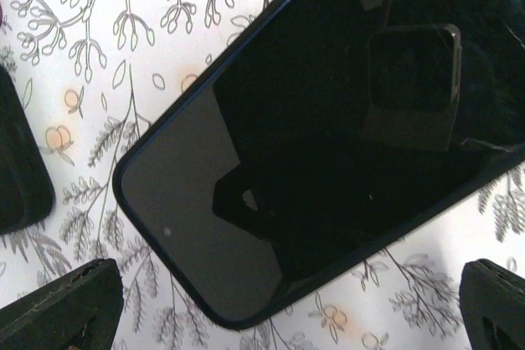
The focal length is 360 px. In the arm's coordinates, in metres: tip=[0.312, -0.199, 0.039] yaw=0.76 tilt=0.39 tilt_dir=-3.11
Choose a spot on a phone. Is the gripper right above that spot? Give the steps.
Phone: pixel (264, 158)
Spot straight below the gripper: (311, 246)
Error right in the image: about -0.015 m
Error up in the image: about 0.028 m
Image right, in the arm's axes = (cos(yaw), sin(yaw)) = (cos(0.76), sin(0.76)) = (0.725, 0.689)
Image up, in the arm's axes = (-sin(yaw), cos(yaw)) = (-0.689, 0.725)
Move = error right * image right + error up * image up = -0.015 * (0.725, 0.689) + 0.028 * (-0.689, 0.725) = (-0.030, 0.010) m
Target = tip + move = (0.312, -0.199) + (-0.030, 0.010) = (0.282, -0.189) m
Length of the move = sqrt((-0.030)^2 + 0.010^2) = 0.032 m
Lined up (within 0.02 m)? 0.032 >= 0.02, so no
